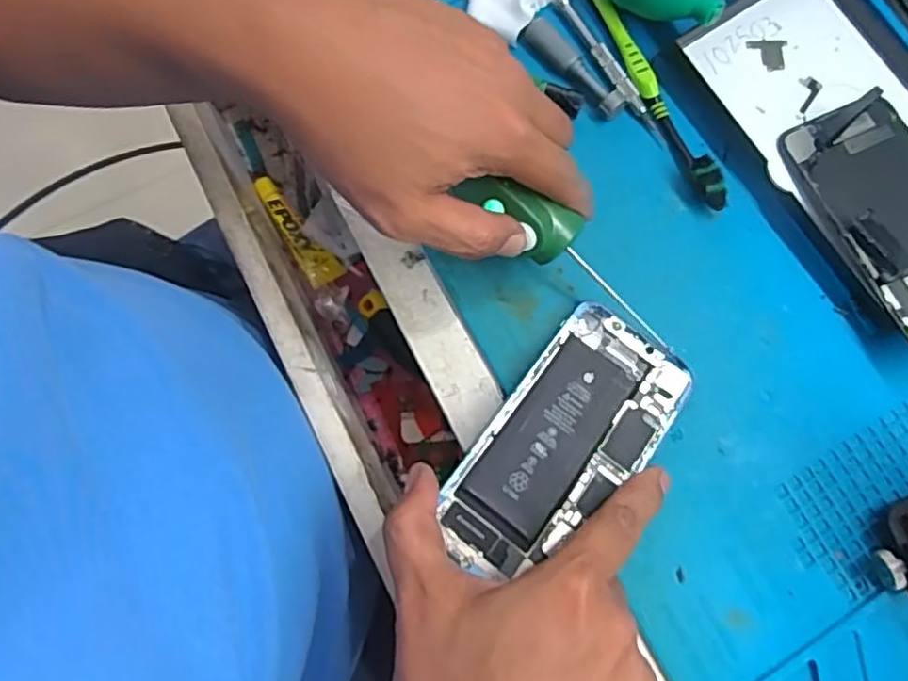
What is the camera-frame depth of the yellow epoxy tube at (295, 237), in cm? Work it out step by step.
Opposite edges: (253, 182), (339, 281)
True size across the view ~ 9.2 cm
Size in the image = sqrt((339 - 253)**2 + (281 - 182)**2) = 131 px
Focal length ~ 670 px
Distance from the camera = focal length * true size / size in the image = 670 * 9.2 / 131 = 47.1 cm
